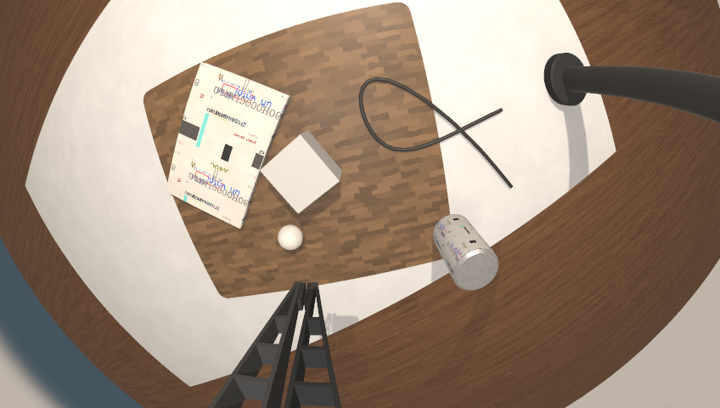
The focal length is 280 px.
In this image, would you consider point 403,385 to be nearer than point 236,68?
No

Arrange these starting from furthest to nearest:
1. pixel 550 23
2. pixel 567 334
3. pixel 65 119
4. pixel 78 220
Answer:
pixel 567 334 → pixel 78 220 → pixel 65 119 → pixel 550 23

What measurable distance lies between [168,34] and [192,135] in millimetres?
185

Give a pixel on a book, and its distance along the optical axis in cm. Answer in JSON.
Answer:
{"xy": [224, 142], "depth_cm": 38.5}

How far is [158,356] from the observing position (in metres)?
0.60

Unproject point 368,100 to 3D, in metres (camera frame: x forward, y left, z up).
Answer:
(0.382, -0.013, 0.145)

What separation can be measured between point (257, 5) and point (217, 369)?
31.87 inches

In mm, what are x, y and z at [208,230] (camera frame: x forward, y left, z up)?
(452, 267, -47)

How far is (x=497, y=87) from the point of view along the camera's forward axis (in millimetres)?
374

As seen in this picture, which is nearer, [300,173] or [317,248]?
[300,173]

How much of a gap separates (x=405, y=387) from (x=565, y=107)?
2309mm

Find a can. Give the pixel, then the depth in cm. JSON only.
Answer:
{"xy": [465, 252], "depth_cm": 33.7}

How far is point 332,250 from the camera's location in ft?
1.52

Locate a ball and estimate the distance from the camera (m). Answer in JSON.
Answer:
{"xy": [289, 237], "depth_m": 0.415}

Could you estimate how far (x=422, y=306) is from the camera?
1.66 meters

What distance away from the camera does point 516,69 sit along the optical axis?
0.36 meters

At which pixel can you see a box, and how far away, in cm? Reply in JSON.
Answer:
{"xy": [302, 172], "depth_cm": 35.8}

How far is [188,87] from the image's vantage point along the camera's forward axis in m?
0.37

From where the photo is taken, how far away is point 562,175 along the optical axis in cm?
42.2

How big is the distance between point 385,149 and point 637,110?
2.07 m

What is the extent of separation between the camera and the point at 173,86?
0.36 metres
